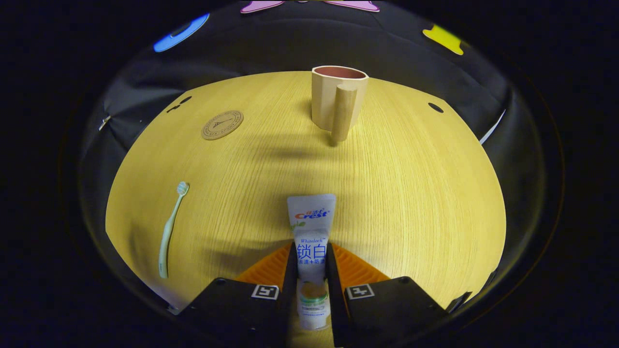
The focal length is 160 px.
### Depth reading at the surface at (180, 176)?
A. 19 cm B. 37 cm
A

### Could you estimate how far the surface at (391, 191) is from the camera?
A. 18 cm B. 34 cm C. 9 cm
A

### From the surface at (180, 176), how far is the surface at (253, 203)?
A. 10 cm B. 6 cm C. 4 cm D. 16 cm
D

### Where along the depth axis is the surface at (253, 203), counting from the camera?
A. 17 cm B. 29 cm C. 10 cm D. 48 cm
A

